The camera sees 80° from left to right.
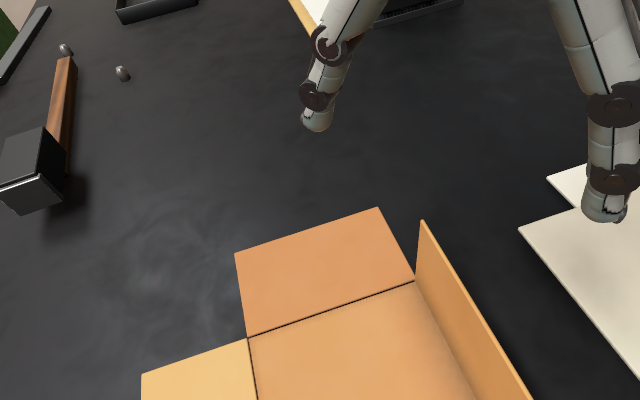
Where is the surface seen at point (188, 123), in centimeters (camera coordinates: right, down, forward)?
(-20.5, -11.9, 59.5)

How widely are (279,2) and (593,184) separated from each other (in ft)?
2.714

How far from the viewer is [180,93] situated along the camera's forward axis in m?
0.655

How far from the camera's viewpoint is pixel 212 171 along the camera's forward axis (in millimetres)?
516

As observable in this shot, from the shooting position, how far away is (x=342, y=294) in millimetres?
369

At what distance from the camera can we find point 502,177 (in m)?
0.439

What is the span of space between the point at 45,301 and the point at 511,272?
19.27 inches

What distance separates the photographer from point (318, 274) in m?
0.388

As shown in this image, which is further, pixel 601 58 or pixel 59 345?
pixel 59 345

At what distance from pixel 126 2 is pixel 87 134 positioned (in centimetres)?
52.9

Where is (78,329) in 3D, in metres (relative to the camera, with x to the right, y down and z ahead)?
(-0.248, 0.133, 0.392)

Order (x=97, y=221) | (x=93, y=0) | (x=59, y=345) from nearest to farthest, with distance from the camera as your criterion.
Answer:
(x=59, y=345) → (x=97, y=221) → (x=93, y=0)

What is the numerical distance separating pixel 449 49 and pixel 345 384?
536 millimetres

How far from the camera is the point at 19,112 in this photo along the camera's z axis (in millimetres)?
692

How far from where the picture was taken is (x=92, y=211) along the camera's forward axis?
0.500 metres

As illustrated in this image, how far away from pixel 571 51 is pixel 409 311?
27.3 cm

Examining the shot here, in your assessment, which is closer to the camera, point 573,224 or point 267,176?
point 573,224

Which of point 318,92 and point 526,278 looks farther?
point 526,278

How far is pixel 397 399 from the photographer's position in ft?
1.007

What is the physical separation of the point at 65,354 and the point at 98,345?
3.3 centimetres

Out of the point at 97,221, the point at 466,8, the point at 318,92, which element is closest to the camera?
the point at 318,92

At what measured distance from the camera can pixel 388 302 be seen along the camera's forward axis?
0.360 m

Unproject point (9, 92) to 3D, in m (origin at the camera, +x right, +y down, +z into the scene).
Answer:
(-0.607, -0.210, 0.747)
